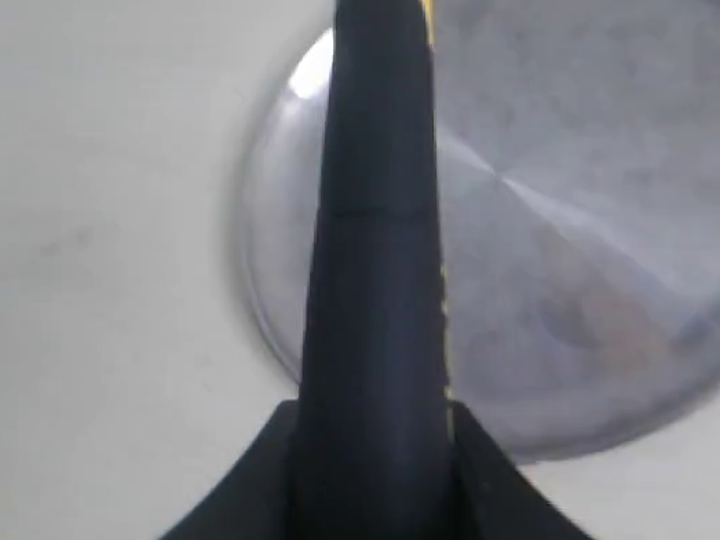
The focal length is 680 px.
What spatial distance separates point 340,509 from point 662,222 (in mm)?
226

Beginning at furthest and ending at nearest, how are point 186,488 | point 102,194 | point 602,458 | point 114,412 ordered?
point 102,194 > point 114,412 > point 186,488 > point 602,458

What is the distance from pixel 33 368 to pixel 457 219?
0.253m

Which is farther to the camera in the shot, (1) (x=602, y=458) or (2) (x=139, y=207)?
(2) (x=139, y=207)

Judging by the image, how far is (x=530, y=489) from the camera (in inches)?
3.45

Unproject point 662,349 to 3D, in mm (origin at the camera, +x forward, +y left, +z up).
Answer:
(250, -111, -29)

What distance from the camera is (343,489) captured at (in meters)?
0.081

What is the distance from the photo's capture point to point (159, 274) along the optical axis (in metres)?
0.371

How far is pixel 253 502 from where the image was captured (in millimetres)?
83

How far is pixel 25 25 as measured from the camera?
20.24 inches

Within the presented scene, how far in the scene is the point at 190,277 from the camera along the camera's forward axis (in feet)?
1.185

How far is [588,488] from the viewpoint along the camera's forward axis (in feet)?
0.824

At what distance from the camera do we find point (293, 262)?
1.097 ft

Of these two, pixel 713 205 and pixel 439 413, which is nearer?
pixel 439 413

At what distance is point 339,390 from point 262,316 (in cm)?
25.0

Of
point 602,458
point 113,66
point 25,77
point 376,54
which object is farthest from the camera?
point 25,77

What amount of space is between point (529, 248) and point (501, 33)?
0.112 meters

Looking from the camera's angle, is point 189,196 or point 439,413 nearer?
point 439,413

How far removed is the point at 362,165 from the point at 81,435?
310 millimetres

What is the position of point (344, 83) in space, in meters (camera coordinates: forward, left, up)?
(0.110, 0.002, 0.030)

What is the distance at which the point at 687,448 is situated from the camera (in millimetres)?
242

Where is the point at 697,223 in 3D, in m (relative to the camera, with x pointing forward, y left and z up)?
(0.260, -0.129, 0.018)

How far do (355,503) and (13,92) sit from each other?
50.3cm
